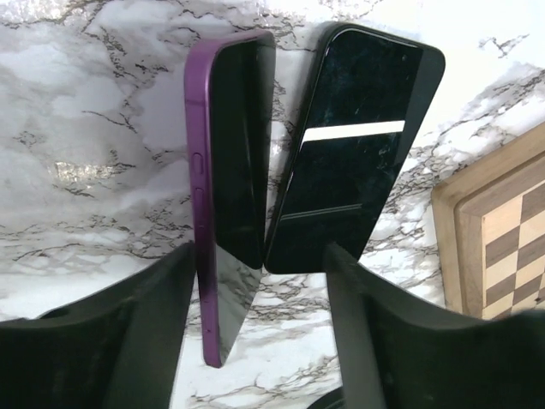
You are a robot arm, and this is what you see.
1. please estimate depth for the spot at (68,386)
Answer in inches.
2.4 inches
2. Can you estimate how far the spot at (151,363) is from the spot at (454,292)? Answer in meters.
0.272 meters
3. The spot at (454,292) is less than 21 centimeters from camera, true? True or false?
false
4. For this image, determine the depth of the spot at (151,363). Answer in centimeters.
9.6 centimeters
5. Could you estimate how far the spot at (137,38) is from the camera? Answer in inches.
5.2 inches
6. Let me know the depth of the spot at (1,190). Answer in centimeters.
14.5 centimeters
